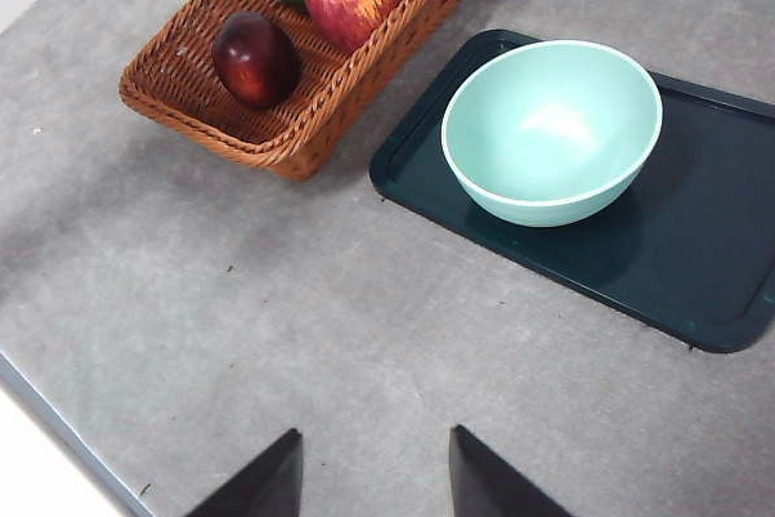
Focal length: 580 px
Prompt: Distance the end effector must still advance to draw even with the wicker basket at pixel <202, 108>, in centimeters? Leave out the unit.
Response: 42.0

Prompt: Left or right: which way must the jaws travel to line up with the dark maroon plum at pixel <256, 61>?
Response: left

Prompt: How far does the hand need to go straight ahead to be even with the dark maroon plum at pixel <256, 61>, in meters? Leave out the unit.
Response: 0.363

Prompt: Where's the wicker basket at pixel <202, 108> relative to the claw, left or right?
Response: left

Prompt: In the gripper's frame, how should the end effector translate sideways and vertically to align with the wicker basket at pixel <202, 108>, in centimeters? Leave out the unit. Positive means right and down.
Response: (-14.5, -5.0)

